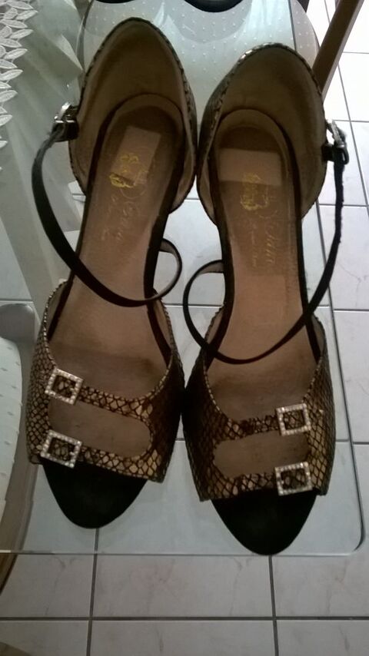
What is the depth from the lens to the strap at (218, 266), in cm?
27.4
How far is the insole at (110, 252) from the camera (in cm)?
30.6
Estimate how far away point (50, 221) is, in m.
0.246
